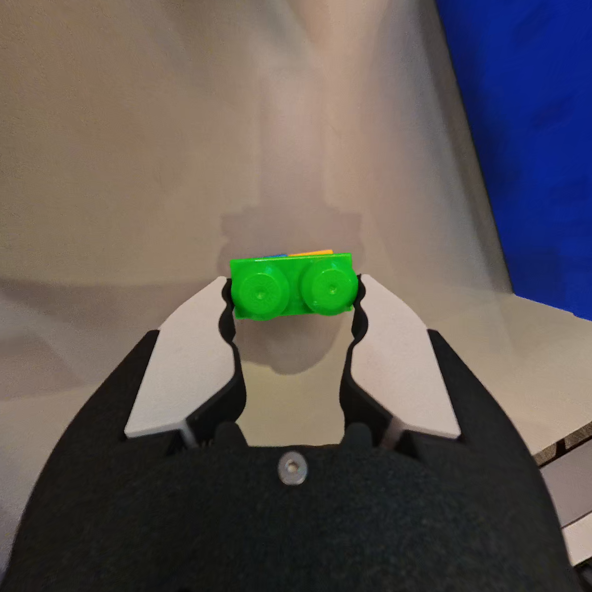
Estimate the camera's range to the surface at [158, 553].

~1.5 inches.

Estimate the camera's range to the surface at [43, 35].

~6.6 inches.

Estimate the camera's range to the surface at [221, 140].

~7.4 inches.

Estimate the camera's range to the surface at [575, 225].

~6.0 inches.

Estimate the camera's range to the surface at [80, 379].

~8.4 inches.

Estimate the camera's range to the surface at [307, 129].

~7.6 inches.

